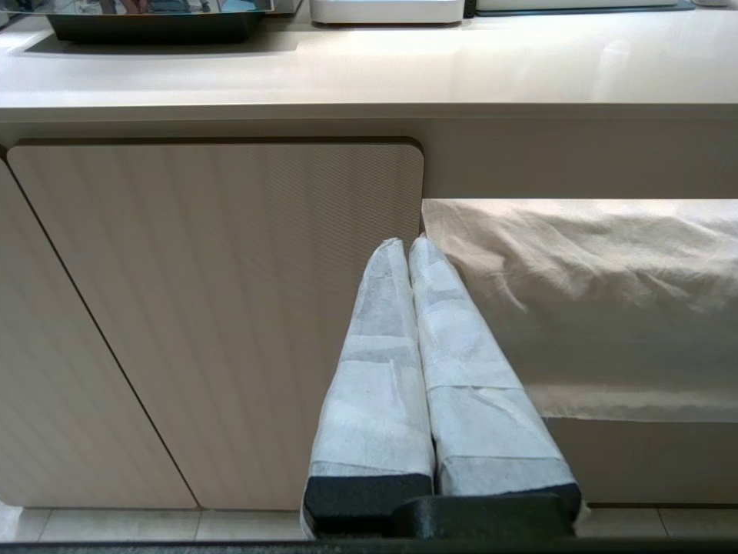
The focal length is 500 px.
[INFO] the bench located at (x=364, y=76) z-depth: 19.8 in.
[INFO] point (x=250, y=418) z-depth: 31.6 in.
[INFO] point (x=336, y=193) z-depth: 20.1 in.
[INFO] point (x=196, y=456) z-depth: 35.3 in.
